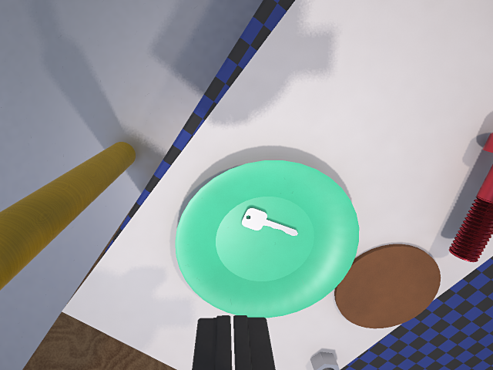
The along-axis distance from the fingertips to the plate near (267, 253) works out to 12.5 cm.
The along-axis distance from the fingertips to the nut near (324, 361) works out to 12.3 cm.
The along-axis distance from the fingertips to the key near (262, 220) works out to 12.1 cm.
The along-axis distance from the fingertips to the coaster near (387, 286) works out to 13.0 cm.
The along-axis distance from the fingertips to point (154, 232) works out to 12.6 cm.
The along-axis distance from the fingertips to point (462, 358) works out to 14.2 cm.
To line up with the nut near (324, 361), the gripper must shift right.
